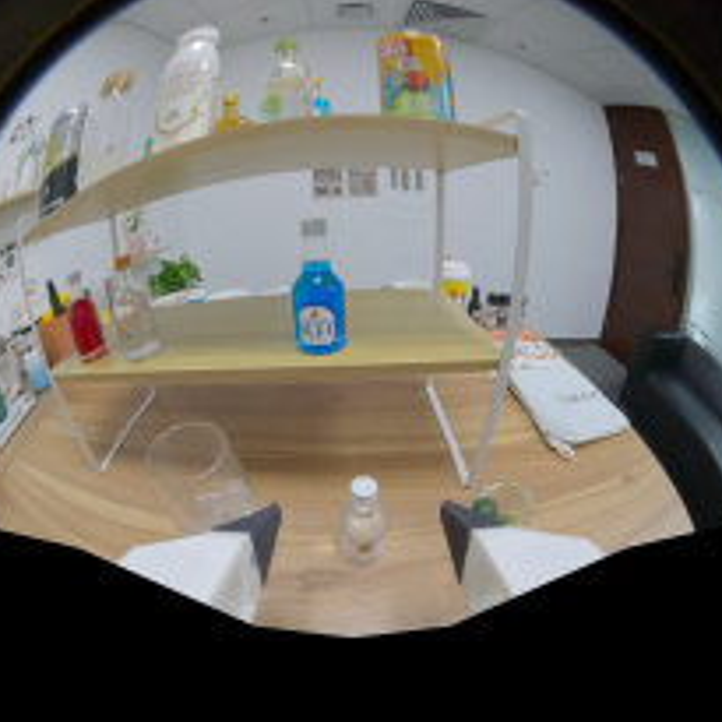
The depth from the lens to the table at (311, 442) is 373 millimeters.
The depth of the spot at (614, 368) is 1933 millimeters.
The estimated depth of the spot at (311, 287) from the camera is 211 millimeters.
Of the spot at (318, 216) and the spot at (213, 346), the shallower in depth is the spot at (213, 346).
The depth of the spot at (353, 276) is 2012 millimeters.
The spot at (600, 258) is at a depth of 1944 millimeters.
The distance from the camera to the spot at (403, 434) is 383 millimeters.
